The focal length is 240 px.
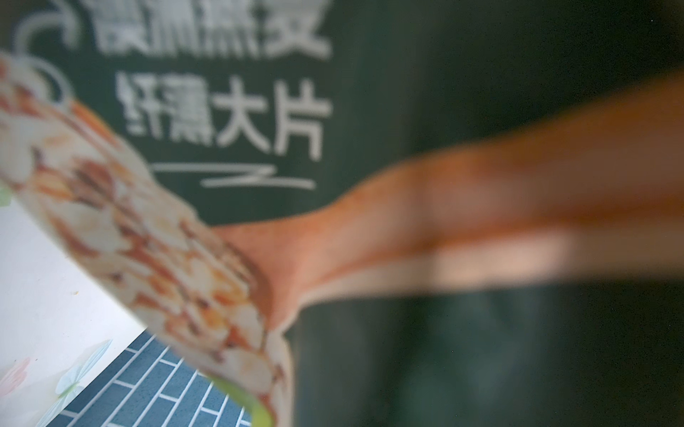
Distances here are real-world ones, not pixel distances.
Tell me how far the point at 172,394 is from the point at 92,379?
15.0 cm

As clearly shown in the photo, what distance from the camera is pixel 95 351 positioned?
379 mm

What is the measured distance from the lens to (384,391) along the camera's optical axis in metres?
0.070

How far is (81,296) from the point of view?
292 millimetres

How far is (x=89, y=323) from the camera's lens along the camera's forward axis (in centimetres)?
33.4

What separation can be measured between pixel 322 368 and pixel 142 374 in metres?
0.659

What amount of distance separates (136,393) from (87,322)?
0.253 meters

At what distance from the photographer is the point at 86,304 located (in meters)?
0.307

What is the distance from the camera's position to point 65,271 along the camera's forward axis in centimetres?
25.2

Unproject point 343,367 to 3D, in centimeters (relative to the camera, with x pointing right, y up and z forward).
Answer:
(0.0, -4.2, 7.4)

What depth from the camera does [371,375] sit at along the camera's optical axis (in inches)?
2.82

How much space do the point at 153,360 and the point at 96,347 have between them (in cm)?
20.9

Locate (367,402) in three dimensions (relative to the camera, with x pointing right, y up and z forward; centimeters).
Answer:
(0.6, -4.7, 6.7)

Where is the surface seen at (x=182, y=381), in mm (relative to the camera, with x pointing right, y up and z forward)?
(-366, -335, 537)

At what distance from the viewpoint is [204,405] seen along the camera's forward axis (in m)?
0.517

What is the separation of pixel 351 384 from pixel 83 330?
45.2cm

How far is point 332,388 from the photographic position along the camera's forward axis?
0.075m
